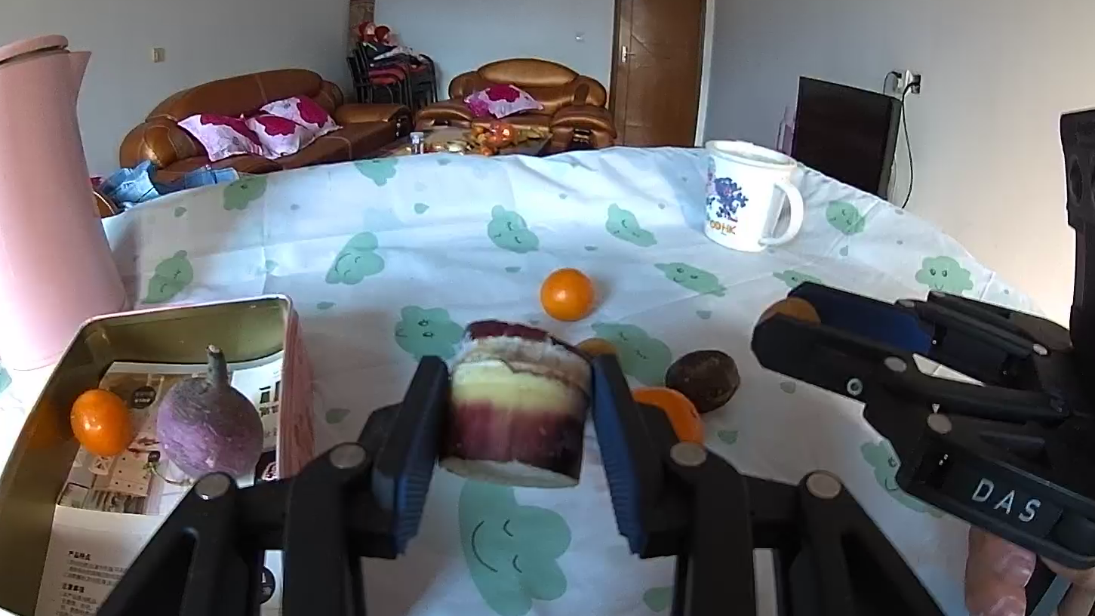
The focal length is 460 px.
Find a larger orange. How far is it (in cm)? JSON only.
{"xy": [567, 292], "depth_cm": 30.1}
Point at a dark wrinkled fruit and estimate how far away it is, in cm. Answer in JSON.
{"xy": [705, 377], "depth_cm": 22.3}
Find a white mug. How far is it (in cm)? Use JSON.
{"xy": [747, 176], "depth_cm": 39.8}
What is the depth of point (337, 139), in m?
2.742
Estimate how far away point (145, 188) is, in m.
0.976
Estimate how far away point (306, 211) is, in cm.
38.8
